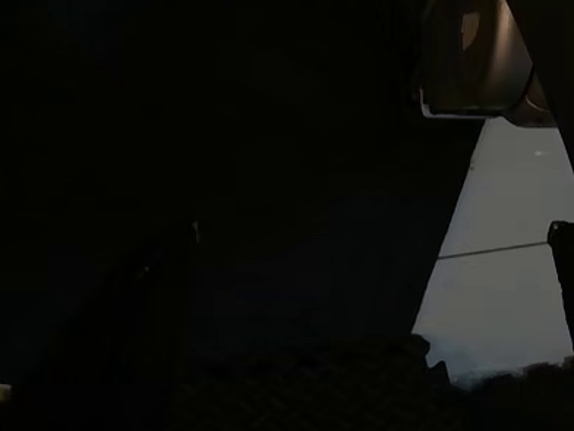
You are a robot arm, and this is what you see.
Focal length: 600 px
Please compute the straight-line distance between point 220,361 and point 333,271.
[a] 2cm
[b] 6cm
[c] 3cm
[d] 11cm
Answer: [d]
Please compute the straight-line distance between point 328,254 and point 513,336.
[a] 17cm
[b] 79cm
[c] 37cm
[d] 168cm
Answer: [a]
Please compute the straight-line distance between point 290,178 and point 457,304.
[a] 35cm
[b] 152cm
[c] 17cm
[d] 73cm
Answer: [c]
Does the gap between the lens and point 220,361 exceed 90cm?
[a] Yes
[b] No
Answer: [b]
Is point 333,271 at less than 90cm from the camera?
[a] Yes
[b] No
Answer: [a]
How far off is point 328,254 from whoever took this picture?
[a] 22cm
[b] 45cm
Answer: [b]
